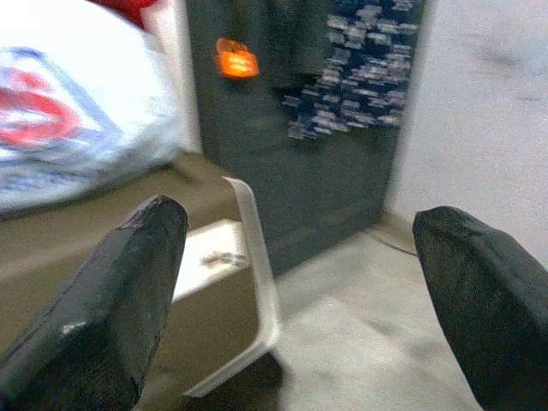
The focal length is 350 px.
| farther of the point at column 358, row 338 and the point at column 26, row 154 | point at column 358, row 338 |
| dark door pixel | column 257, row 154 |
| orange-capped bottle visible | no |
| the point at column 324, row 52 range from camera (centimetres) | 77 |
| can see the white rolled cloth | no |
